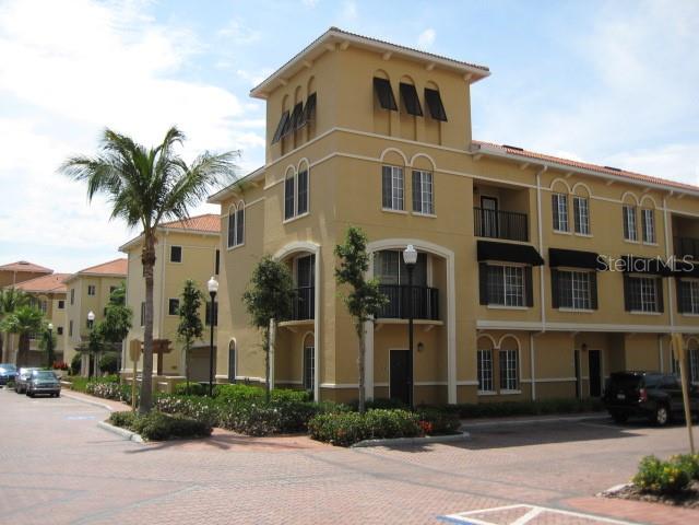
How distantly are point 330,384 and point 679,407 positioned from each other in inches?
438

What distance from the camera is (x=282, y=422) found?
1875 cm

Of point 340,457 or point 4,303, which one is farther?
point 4,303

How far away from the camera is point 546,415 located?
24172 millimetres

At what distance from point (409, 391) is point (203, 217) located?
1081 inches

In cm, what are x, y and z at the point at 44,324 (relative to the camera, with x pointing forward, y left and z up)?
(5797, 2515, -508)

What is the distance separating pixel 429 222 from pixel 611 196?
983 cm

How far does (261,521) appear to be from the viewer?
9156mm

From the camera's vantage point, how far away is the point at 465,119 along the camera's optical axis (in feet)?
82.6

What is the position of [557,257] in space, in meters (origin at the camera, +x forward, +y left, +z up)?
(26.44, -7.82, 0.18)

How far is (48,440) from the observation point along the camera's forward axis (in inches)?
704

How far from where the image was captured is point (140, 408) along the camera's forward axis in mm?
19906

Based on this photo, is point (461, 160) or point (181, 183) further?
point (461, 160)

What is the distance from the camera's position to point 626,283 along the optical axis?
94.9 feet

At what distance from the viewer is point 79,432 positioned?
1967 cm

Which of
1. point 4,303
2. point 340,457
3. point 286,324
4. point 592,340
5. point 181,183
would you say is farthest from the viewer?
point 4,303

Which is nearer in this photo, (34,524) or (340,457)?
(34,524)

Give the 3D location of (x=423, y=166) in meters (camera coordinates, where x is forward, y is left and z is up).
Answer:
(23.88, -2.50, 3.24)

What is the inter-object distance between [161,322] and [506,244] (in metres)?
23.3

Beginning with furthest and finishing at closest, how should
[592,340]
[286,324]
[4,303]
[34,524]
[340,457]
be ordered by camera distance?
[4,303] → [592,340] → [286,324] → [340,457] → [34,524]

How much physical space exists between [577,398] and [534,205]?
740 centimetres

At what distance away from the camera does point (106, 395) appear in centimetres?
3366

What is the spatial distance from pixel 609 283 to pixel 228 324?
15851 mm
